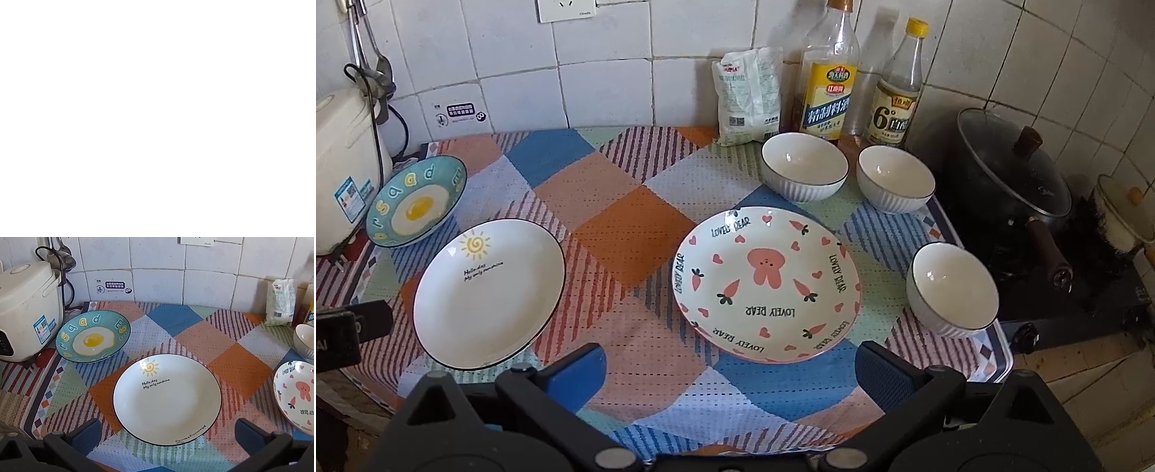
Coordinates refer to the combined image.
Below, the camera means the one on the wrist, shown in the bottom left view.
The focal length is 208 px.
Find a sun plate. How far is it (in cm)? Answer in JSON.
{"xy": [167, 399], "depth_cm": 40.1}
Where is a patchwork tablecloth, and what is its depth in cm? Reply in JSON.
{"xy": [192, 333], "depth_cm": 53.2}
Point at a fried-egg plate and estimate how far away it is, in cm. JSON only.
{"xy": [93, 336], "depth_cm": 51.6}
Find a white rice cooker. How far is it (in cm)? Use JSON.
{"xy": [19, 311], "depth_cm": 36.2}
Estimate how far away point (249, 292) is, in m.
0.549
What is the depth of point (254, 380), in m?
0.432
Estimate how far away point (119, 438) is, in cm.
35.5
